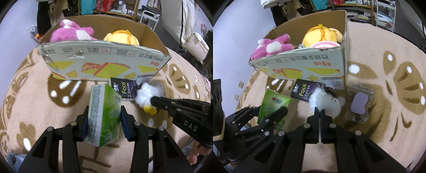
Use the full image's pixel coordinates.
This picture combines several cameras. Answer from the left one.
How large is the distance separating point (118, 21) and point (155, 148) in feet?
0.872

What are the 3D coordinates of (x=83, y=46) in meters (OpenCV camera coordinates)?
(-0.029, -0.055, 0.098)

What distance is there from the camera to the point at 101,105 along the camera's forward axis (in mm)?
90

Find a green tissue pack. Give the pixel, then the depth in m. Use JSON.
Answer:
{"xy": [105, 116], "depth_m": 0.088}

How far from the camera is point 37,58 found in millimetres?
226

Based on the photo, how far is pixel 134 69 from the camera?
150 millimetres

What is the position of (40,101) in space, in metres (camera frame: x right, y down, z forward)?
(-0.159, 0.036, 0.151)

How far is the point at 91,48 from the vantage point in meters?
0.104

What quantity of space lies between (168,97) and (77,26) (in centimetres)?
29.6

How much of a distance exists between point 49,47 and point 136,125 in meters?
0.153

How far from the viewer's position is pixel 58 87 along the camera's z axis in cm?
17.6

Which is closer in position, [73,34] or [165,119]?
[73,34]

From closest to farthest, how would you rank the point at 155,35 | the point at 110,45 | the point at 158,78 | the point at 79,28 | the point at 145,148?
the point at 145,148 → the point at 110,45 → the point at 79,28 → the point at 155,35 → the point at 158,78

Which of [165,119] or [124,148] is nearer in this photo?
[124,148]

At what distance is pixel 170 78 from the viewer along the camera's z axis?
233mm

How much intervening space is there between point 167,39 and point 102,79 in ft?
5.132

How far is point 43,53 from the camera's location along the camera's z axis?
0.322ft

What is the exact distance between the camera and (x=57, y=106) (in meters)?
0.157
